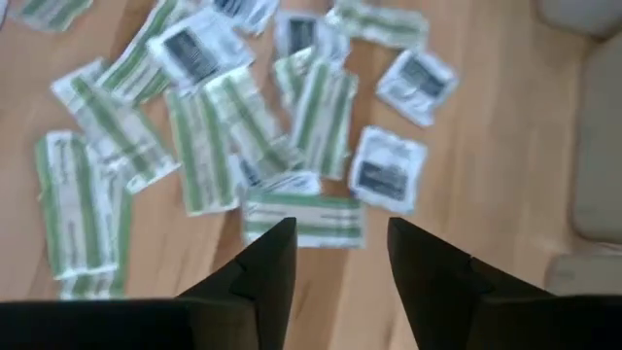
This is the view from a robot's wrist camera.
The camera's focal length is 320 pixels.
Please, the length of the green-white strip at (201, 140), in centimeters?
8.1 centimeters

Does a 1.6 centimeters opening suffice to grasp the green-white strip at (201, 140) across its width?
No

What's the straight distance from the green-white strip at (201, 140) over to the small sachet at (390, 159), in centimeters?
13.4 centimeters

